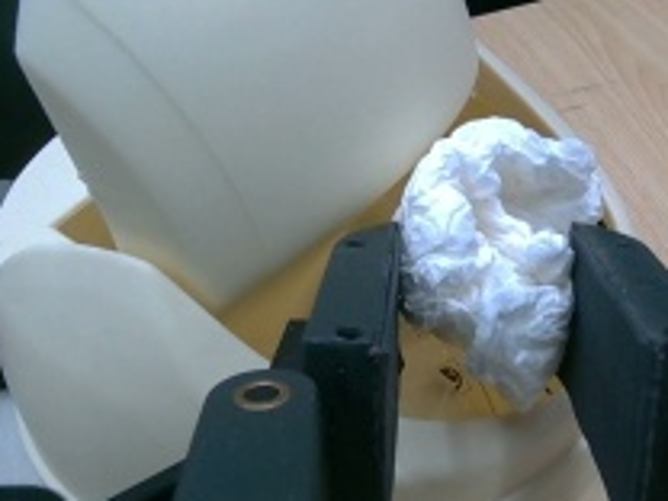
1. Determine whether point (470, 335) or point (364, 191) is closer to the camera.
Pretty sure it's point (470, 335).
2. Depth reading at point (521, 358)? I need it in cm. Round it.
That's 9 cm.
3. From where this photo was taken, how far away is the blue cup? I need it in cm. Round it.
I don't see the blue cup anywhere in the frame.
4. Locate the crumpled white tissue wad with one point.
(496, 248)
